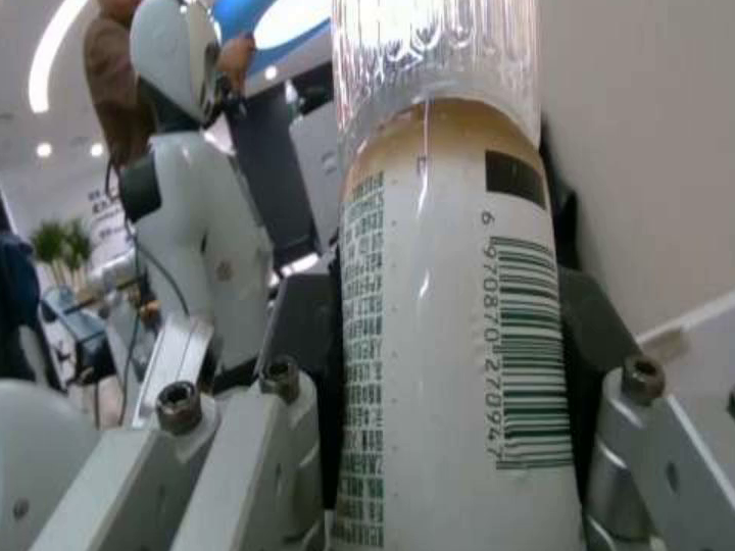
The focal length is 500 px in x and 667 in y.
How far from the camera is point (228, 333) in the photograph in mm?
964

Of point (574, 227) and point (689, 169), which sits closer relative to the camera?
point (689, 169)

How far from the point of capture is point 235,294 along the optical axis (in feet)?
3.175

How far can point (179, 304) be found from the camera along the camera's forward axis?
0.883 metres

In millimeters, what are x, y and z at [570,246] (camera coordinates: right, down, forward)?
(396, -43, 946)

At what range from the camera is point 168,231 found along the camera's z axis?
34.13 inches

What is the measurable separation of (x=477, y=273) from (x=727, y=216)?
2.010 ft

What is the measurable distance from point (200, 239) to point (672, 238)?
765 mm

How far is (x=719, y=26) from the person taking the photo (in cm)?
48.9

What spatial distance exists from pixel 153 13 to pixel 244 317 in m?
0.478

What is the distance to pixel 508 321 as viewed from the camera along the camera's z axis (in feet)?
0.295

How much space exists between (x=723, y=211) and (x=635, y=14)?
212 mm

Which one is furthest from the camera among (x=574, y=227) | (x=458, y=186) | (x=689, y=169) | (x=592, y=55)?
(x=574, y=227)

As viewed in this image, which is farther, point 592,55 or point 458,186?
point 592,55

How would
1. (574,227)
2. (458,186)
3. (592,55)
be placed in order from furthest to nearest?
(574,227) > (592,55) > (458,186)

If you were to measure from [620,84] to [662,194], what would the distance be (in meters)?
0.129

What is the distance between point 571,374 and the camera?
0.094 meters

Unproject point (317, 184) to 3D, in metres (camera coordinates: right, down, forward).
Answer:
(-0.255, -0.364, 2.630)

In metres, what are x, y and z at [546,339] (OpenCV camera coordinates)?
(0.034, 0.009, 0.092)

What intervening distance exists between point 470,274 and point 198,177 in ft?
2.910

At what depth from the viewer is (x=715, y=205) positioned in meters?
0.567

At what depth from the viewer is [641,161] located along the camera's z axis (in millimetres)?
683
